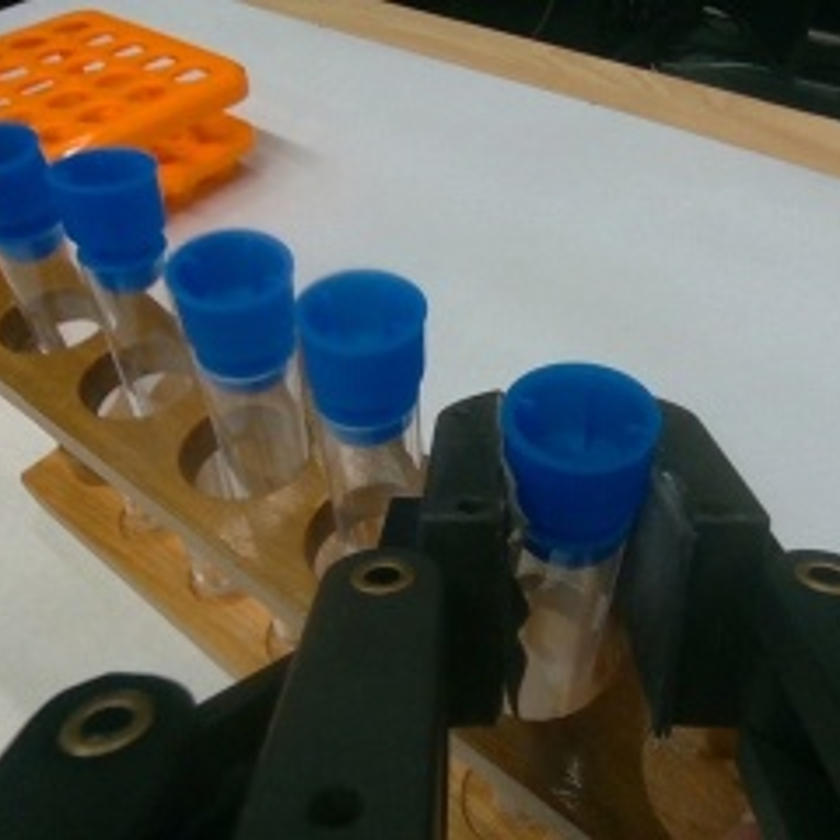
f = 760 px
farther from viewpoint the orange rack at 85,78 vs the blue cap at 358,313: the orange rack
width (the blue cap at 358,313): 1.2 cm
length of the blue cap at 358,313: 1.8 cm
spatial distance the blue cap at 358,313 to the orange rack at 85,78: 31.8 cm
